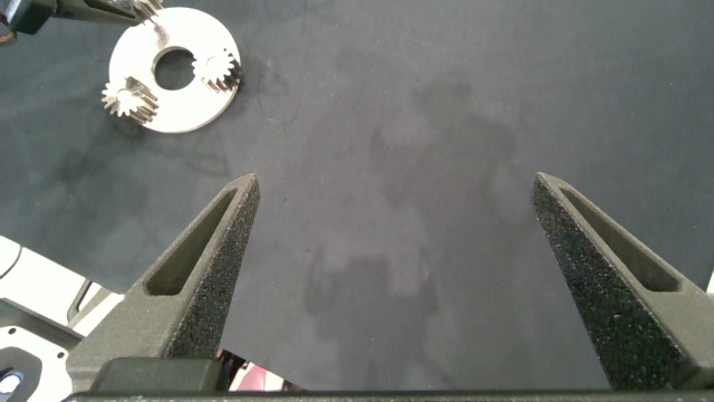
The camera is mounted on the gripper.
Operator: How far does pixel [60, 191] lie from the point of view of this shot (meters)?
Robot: around 0.374m
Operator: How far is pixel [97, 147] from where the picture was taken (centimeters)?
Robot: around 37.9cm
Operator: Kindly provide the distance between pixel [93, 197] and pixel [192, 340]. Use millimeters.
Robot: around 385mm
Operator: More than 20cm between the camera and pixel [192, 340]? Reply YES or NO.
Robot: NO
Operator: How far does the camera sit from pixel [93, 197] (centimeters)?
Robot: around 37.3cm
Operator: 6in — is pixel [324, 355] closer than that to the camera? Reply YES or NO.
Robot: NO
